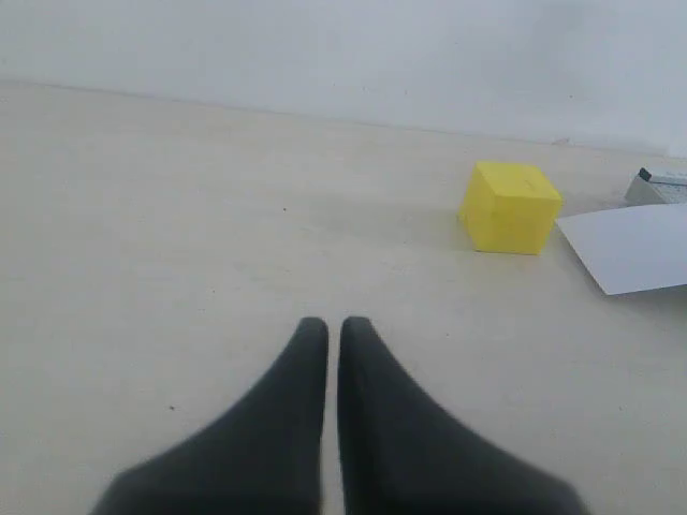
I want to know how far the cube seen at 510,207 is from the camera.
45.2 centimetres

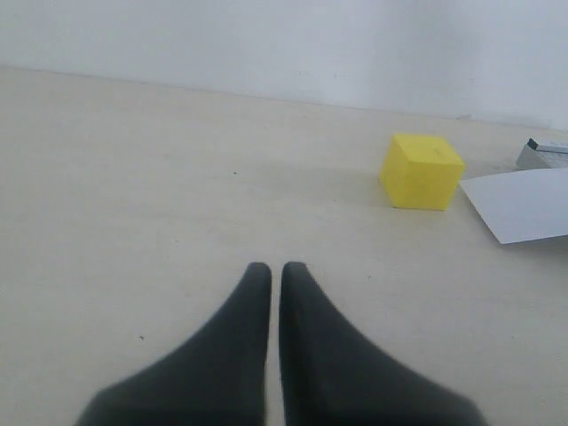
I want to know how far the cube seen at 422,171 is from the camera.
45.2 centimetres

